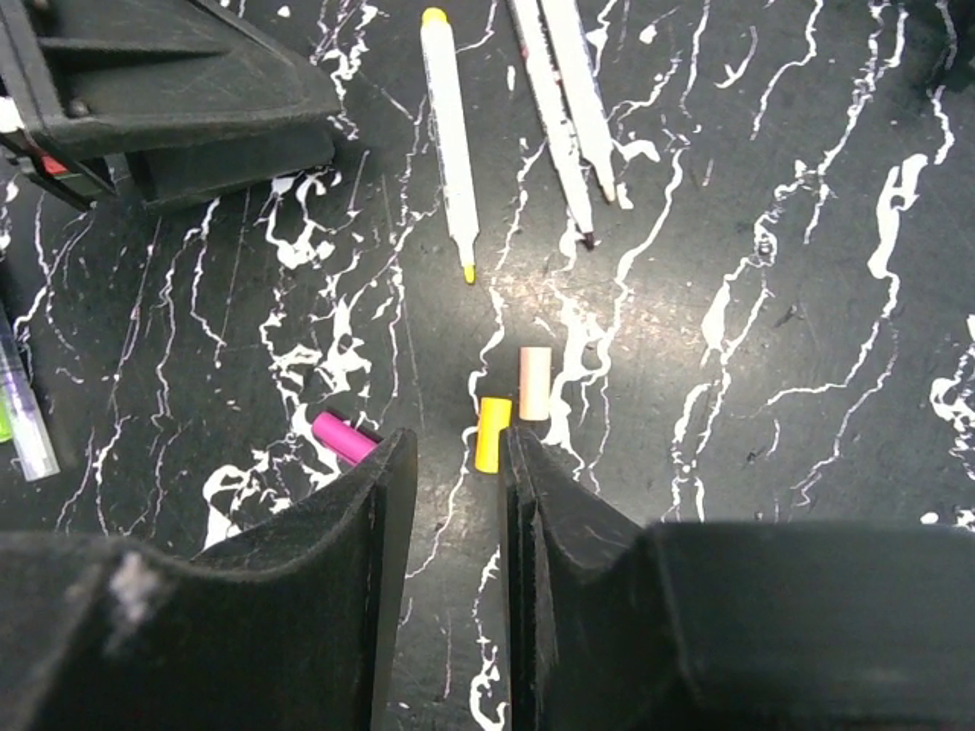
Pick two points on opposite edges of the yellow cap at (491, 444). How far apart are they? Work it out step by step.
Real span ≈ 3.2 cm
Edge pixels: (489, 473), (497, 397)
Apparent span = √((497 − 489)² + (473 − 397)²) = 76 px
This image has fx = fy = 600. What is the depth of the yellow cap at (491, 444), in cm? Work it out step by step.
Distance = focal length × real span / apparent span = 600 × 3.2 / 76 = 25.3 cm
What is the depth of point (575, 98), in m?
0.239
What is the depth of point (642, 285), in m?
0.252
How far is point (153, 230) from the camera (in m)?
0.263
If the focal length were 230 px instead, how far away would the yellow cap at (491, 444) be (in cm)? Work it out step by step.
Distance = focal length × real span / apparent span = 230 × 3.2 / 76 = 9.7 cm
